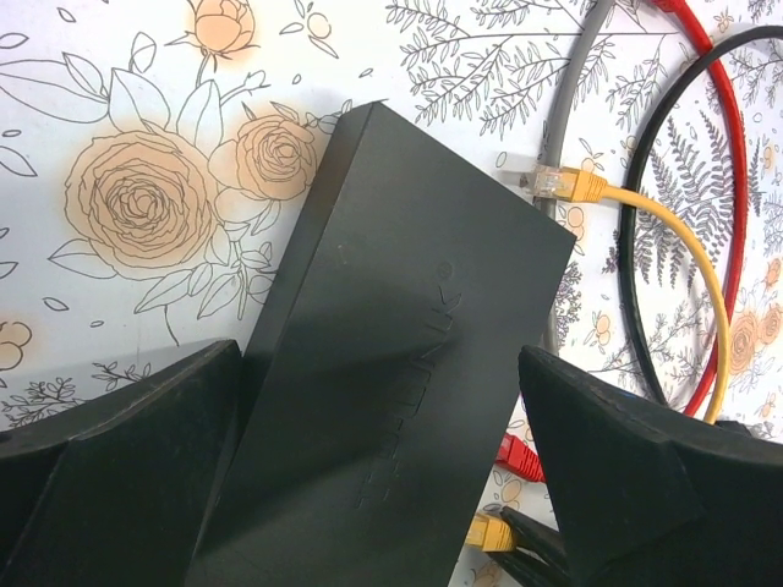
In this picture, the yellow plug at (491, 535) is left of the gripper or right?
right
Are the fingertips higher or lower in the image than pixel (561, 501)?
higher
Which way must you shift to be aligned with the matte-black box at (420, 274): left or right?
right
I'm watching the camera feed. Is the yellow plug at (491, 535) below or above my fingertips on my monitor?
below
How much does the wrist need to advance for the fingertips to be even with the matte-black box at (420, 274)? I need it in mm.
17 mm
